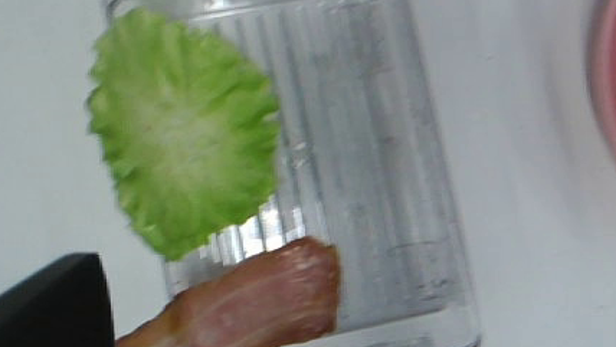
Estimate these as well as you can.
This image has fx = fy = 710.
Tell me the horizontal and vertical moves to align the end effector with the bacon strip at (275, 301). Reply in plain English.
55 mm left and 140 mm down to line up with the bacon strip at (275, 301).
how far in front of the tool tip is the bacon strip at (275, 301), along the approach
Tell me briefly.
Still 195 mm.
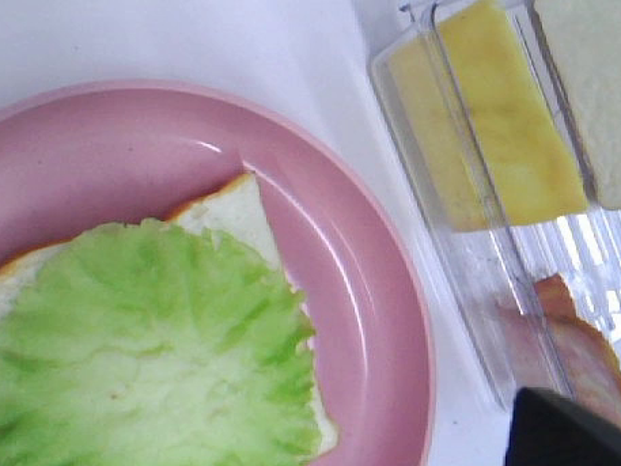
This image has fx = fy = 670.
Tell me the horizontal and vertical moves to align the end effector with the plate at (68, 160). Reply in plain English.
58 mm left and 24 mm up to line up with the plate at (68, 160).
how far in front of the tool tip is the plate at (68, 160), along the approach
Tell me briefly.
Still 128 mm.
